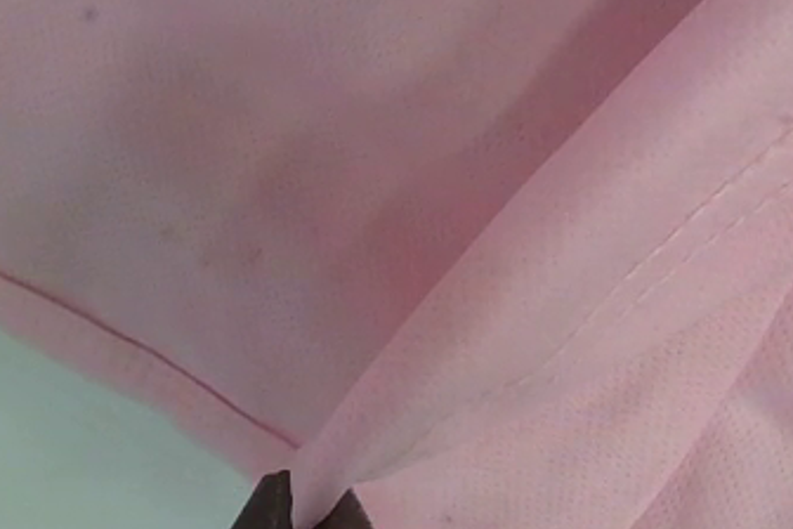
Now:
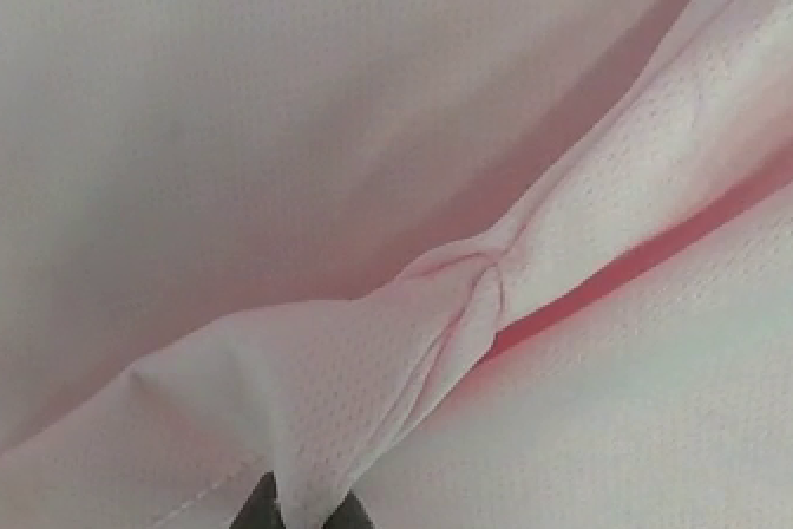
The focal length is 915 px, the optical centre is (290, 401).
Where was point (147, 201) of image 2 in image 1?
out of view
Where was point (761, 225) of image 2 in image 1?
out of view
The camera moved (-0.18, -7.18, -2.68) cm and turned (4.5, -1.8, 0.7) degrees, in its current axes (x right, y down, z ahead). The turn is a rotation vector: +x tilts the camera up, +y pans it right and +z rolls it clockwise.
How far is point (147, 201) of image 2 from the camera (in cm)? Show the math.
In image 1: out of view, so can't triangulate
Depth ≈ 16.1 cm
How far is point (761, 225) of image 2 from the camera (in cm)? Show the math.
In image 1: out of view, so can't triangulate
Depth ≈ 13.1 cm
